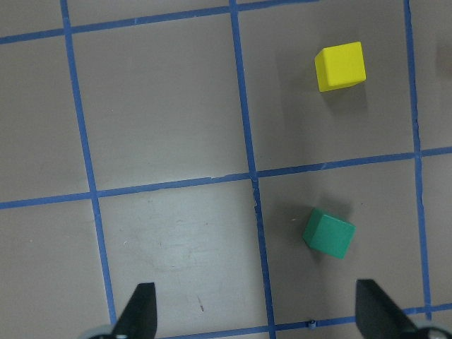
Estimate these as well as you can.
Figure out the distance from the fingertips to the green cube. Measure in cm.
roughly 31.5 cm
